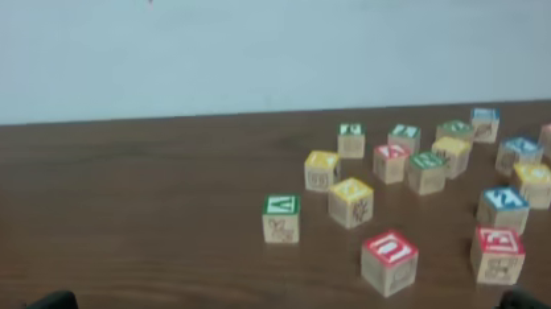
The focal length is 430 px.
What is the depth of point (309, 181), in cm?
43.7
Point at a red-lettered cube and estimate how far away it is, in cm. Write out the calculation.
Position in the image: (496, 244)
Edges: (495, 283), (499, 229)
Size in the image = √((499 - 495)² + (283 - 229)²) = 54 px
True size ≈ 4.0 cm
Depth = focal length × true size / size in the image = 430 × 4.0 / 54 = 31.9 cm
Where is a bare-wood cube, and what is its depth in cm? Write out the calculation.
Position in the image: (390, 255)
Edges: (367, 241), (410, 284)
Size in the image = √((410 - 367)² + (284 - 241)²) = 61 px
True size ≈ 4.5 cm
Depth = focal length × true size / size in the image = 430 × 4.5 / 61 = 31.7 cm
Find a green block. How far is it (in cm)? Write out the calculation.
Position in the image: (282, 204)
Edges: (264, 204), (299, 204)
Size in the image = 299 - 264 = 35 px
True size ≈ 3.0 cm
Depth = focal length × true size / size in the image = 430 × 3.0 / 35 = 36.9 cm
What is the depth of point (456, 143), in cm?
44.5
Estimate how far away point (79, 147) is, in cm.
56.8
